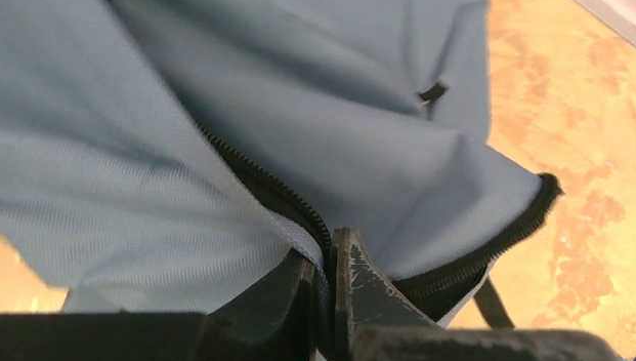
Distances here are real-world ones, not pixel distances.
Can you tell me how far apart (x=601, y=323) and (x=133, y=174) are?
0.501 m

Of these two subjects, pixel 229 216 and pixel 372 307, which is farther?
pixel 229 216

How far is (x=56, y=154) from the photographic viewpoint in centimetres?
20.8

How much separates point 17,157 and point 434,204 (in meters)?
0.199

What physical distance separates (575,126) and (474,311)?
225mm

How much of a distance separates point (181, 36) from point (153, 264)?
0.405 feet

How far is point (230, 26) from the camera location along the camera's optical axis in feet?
0.804

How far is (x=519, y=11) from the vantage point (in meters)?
0.429

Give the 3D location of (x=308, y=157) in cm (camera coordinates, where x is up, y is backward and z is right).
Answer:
(1.2, -22.6, -0.4)

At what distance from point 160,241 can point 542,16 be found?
17.01 inches

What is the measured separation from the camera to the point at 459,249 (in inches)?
8.33

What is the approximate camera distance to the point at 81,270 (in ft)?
0.721

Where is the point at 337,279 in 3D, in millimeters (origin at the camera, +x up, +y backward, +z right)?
(-22, -98, 5)

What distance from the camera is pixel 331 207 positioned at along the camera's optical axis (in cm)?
22.8

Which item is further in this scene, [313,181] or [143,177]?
[313,181]

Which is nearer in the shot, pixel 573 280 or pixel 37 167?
pixel 37 167

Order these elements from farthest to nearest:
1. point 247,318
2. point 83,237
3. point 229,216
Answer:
point 83,237, point 229,216, point 247,318

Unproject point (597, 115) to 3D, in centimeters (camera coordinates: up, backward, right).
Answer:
(7.2, -45.6, 30.9)

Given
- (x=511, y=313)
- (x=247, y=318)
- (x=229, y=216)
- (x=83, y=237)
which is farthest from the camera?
(x=511, y=313)

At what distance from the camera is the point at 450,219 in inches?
8.50

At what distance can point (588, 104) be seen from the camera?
453 millimetres

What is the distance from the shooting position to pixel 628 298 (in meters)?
0.472

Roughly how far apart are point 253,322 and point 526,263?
1.416ft
